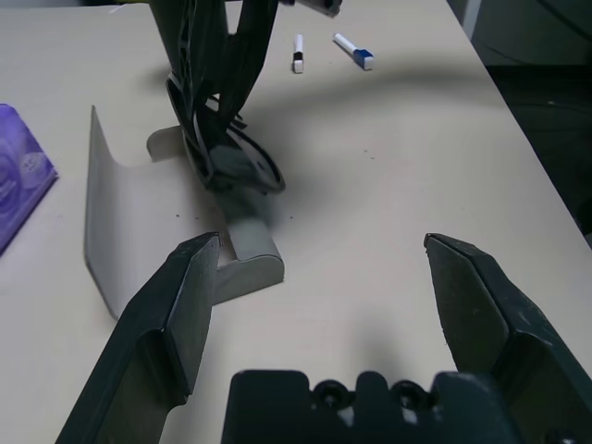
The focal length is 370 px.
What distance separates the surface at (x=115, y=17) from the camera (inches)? 24.8
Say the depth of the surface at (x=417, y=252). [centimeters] 20.0
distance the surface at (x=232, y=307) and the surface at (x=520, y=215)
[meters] 0.173
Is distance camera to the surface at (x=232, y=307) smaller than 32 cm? Yes.
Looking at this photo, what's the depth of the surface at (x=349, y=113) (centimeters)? 32.1
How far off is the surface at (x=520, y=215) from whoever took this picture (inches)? 8.4
